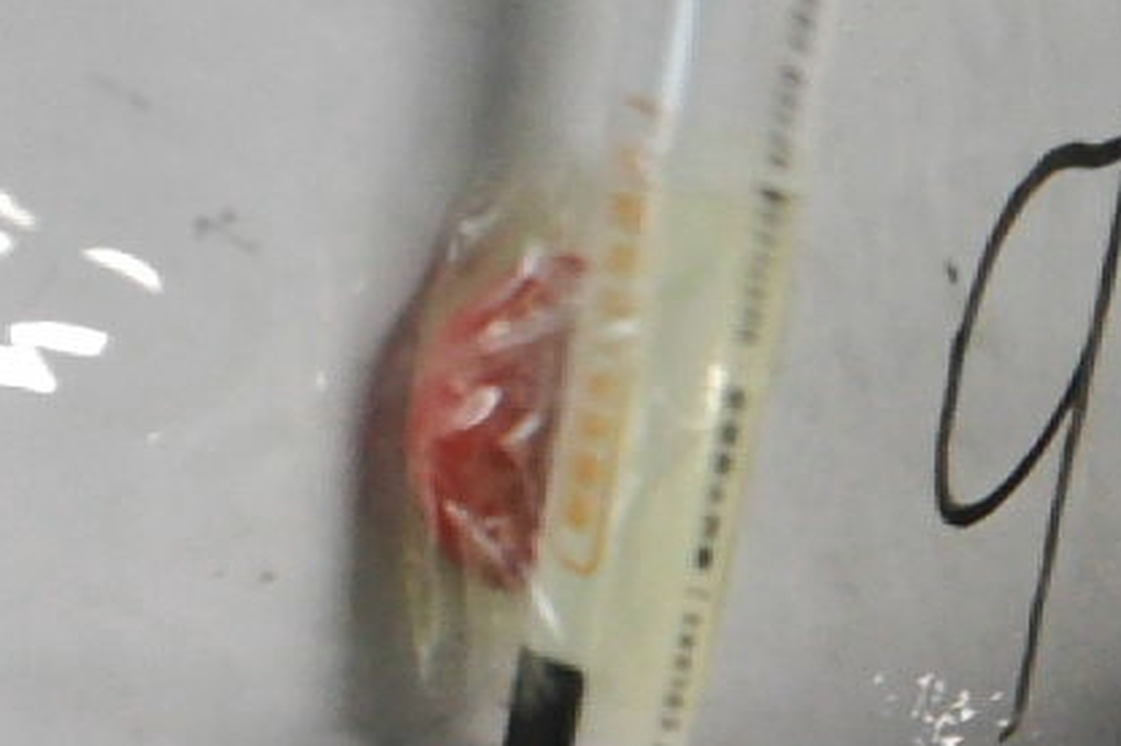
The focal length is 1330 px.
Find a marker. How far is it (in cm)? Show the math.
Pixel: (690, 239)
Opposite edges: (529, 582), (716, 614)
Size in pixels = sqrt((716 - 529)**2 + (614 - 582)**2) = 190 px
Real size ~ 1.5 cm
Distance = focal length * real size / size in pixels = 1330 * 1.5 / 190 = 10.5 cm
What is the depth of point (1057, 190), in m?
0.16
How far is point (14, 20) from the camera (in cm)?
9.2
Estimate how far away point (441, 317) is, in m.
0.11
